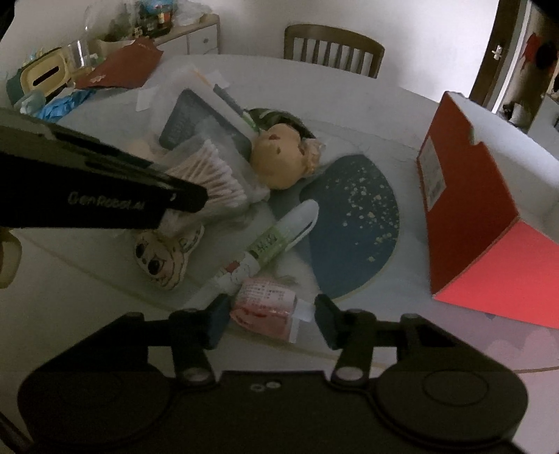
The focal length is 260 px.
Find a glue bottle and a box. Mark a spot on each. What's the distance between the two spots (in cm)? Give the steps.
Glue bottle: at (299, 221), depth ≈ 20.6 cm
Box: at (489, 185), depth ≈ 13.1 cm
Gap in the image plane ≈ 13.1 cm
Depth gap = 20.6 - 13.1 = 7.5 cm
Straight-line distance = √(gap in the image plane² + depth gap²) = √(13.1² + 7.5²) = 15.1 cm
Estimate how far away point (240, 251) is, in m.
0.20
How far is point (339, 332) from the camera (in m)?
0.10
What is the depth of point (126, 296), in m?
0.17
